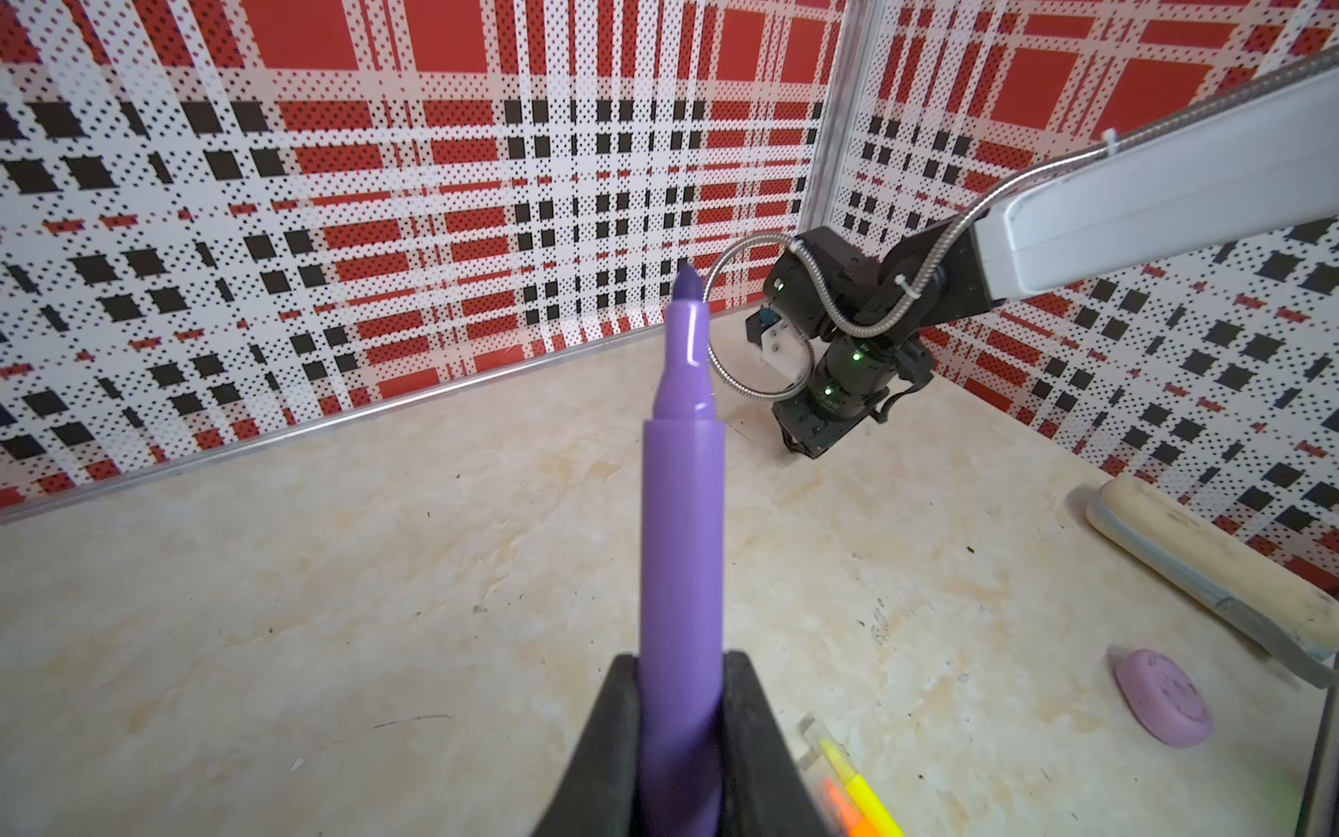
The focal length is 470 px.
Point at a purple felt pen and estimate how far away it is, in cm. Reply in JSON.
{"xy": [681, 434], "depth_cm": 7.2}
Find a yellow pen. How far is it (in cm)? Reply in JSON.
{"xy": [816, 734], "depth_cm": 32.3}
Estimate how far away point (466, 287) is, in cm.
57.7
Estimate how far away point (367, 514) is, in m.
0.425
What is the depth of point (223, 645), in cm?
33.2
